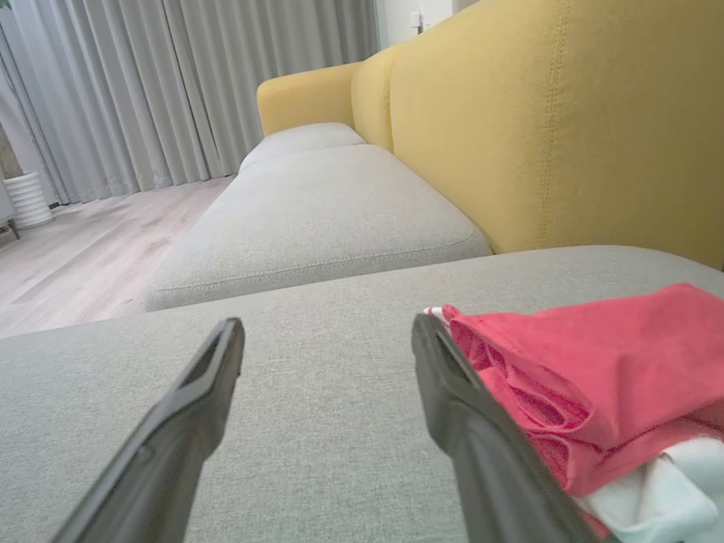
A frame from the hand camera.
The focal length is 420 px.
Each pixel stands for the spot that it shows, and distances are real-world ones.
Estimate the distance that separates the spot at pixel (x=393, y=473) and the spot at pixel (x=613, y=471). About 9.7 centimeters.
Is the spot at pixel (x=618, y=140) in excess of 100 centimeters from the lens? (Y/N) N
I need the actual distance from the spot at pixel (x=668, y=302) to the spot at pixel (x=585, y=132), not the on-screen one. Somewhere around 34.1 centimeters.
Taking the spot at pixel (x=393, y=473) as the reference, how far behind it is the spot at pixel (x=201, y=21) in depth? The spot at pixel (x=201, y=21) sits 294.2 centimeters further back.
How far is the spot at pixel (x=201, y=21) to the spot at pixel (x=618, y=140)? approx 349.7 centimeters
depth from camera for the spot at pixel (x=585, y=132) Roughly 53.8 centimeters.
